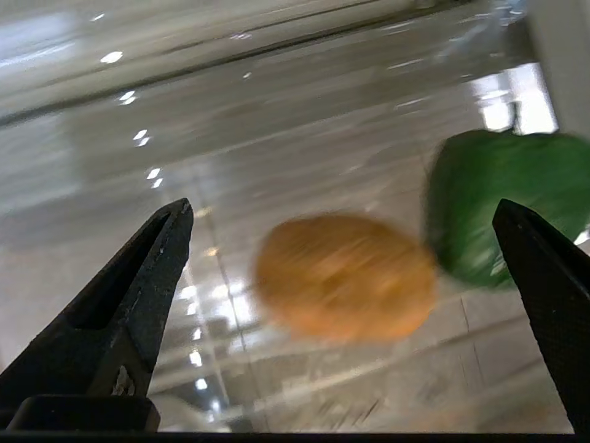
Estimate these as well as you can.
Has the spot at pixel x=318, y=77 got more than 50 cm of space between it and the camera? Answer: no
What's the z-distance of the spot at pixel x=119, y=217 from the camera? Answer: It's roughly 28.9 cm from the lens.
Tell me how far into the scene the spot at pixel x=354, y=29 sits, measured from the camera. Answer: 29.7 cm or so.
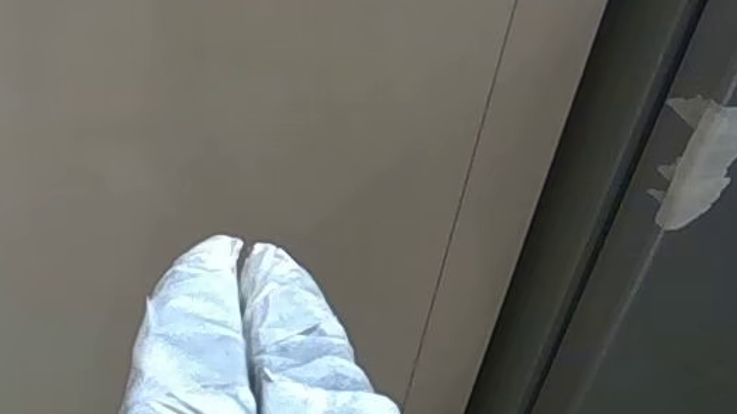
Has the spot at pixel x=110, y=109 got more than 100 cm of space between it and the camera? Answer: no
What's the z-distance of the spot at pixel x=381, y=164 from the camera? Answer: It's roughly 70.2 cm from the lens.
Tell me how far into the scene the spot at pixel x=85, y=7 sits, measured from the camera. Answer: 54.2 cm or so.
